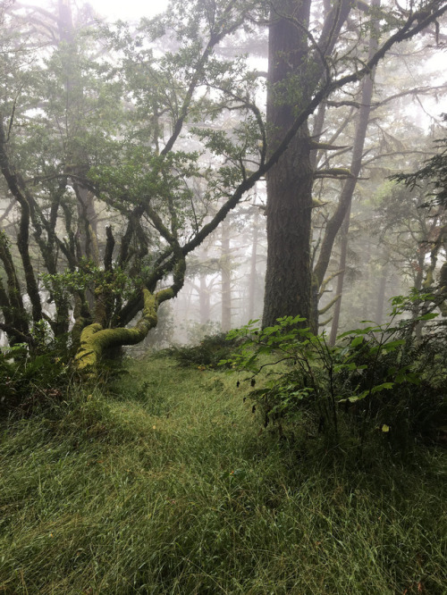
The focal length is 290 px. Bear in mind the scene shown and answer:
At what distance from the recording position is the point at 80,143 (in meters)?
7.30

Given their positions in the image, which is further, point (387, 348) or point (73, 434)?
point (73, 434)

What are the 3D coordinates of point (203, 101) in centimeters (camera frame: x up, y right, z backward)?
(489, -50, -735)

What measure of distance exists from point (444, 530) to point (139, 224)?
21.1 ft

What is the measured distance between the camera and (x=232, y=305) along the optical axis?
141 feet

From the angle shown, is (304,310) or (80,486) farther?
(304,310)

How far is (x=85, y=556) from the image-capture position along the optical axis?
4.85ft

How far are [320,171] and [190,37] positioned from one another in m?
4.30

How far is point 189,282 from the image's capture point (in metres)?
31.6

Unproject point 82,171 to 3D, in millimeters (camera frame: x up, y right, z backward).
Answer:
(3160, -3543, -7422)

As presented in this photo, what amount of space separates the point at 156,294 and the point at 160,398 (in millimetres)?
2751

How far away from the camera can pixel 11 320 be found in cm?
469

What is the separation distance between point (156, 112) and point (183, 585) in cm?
824

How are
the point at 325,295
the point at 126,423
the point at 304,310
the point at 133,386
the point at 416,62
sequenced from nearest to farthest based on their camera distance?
the point at 126,423
the point at 133,386
the point at 304,310
the point at 416,62
the point at 325,295

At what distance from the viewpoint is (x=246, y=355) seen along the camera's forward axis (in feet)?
7.80

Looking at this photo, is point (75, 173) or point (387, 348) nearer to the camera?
point (387, 348)

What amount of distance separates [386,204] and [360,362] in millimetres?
12572

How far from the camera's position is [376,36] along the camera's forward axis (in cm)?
480

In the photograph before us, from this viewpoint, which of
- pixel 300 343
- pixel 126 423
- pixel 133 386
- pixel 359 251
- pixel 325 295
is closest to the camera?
pixel 300 343

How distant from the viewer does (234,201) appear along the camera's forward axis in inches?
236

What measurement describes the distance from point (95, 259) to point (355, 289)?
2031 centimetres

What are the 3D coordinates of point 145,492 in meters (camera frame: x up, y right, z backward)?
(-1.22, -0.49, -1.84)

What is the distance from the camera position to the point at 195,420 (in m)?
2.90
